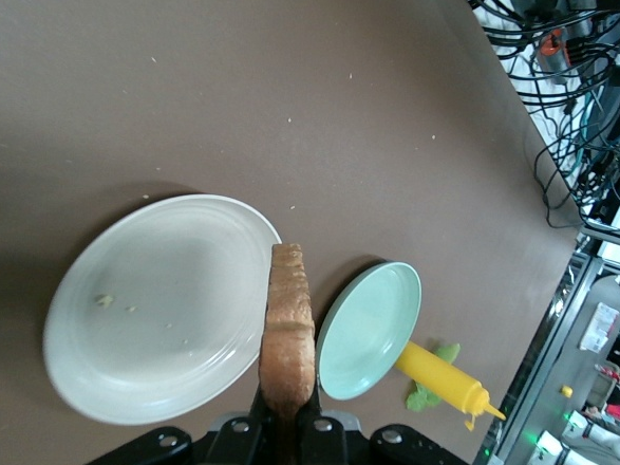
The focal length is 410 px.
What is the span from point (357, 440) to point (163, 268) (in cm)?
24.1

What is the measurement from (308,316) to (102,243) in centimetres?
18.7

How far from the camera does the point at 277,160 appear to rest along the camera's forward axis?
0.37 meters

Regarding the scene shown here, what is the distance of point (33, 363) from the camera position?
28.2cm

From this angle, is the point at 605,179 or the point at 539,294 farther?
the point at 539,294

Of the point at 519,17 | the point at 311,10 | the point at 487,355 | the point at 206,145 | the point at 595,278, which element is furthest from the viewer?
the point at 595,278

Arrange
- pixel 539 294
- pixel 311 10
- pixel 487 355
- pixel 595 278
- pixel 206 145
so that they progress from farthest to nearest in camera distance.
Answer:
1. pixel 595 278
2. pixel 539 294
3. pixel 487 355
4. pixel 311 10
5. pixel 206 145

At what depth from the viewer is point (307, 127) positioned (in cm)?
37.7

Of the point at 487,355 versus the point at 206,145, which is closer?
the point at 206,145

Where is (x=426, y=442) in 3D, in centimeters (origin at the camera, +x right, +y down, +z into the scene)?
(3.1, 5.6, 10.6)

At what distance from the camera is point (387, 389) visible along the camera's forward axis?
2.216 ft

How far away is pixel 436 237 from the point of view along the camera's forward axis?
2.026ft

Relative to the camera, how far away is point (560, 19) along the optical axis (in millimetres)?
541

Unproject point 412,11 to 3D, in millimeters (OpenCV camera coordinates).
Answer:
(105, -226, 418)

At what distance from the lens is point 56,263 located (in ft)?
0.89

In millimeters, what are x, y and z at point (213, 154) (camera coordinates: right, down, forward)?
(-75, -61, 323)

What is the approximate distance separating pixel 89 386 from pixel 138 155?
6.86 inches

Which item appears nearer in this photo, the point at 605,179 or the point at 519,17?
the point at 519,17

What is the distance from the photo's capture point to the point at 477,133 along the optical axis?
0.60m

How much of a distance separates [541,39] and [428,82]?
10.80 inches

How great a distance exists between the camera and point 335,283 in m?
0.49

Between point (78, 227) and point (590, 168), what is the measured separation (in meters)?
1.15

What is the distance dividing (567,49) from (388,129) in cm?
43.6
